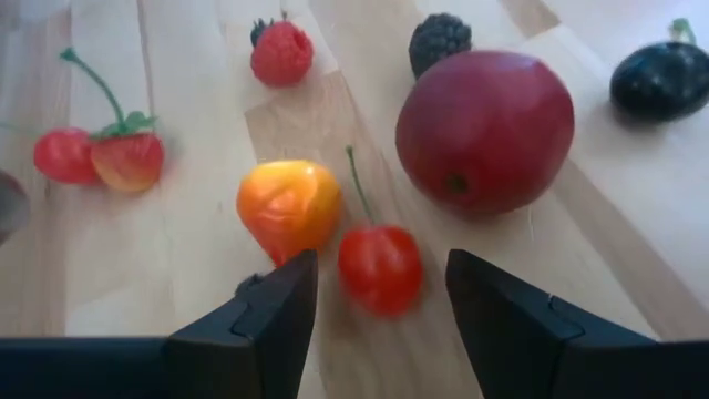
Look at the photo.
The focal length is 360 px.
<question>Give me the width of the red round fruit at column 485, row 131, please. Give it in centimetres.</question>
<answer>4.5</answer>
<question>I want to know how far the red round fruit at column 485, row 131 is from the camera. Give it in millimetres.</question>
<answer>87</answer>
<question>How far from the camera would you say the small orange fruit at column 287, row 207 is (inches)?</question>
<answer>4.1</answer>
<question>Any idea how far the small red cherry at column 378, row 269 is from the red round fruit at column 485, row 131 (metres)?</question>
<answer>0.046</answer>
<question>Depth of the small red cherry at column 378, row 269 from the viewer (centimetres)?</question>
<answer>10.1</answer>
